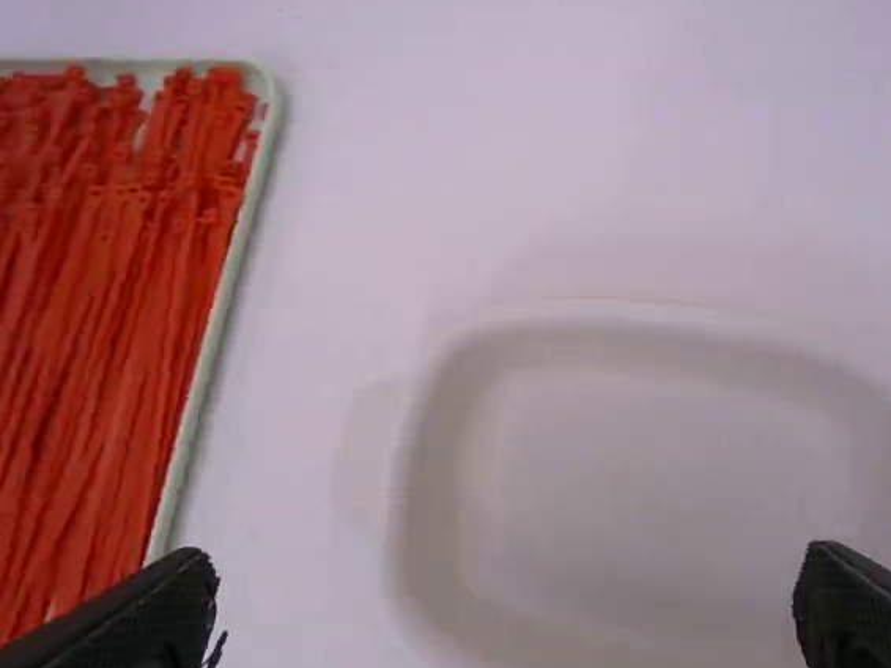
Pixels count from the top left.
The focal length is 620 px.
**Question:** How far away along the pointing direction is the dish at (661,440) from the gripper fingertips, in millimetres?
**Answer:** 146 mm

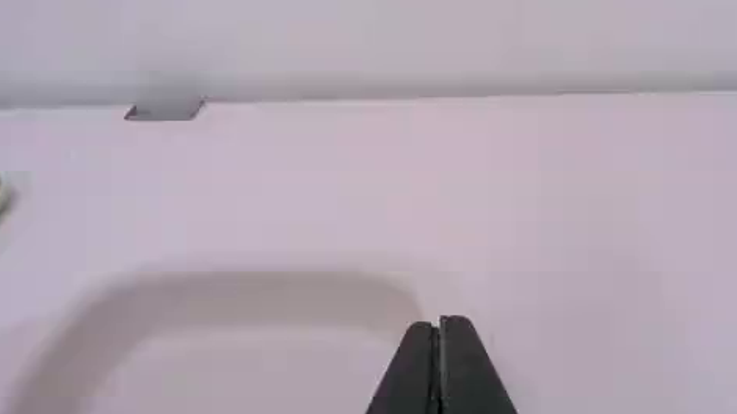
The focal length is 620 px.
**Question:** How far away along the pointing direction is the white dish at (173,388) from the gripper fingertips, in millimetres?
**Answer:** 150 mm

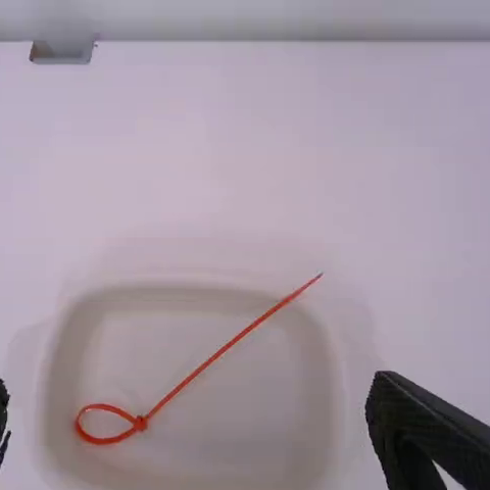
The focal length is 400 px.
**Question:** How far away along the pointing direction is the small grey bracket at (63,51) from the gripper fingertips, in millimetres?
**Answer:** 393 mm

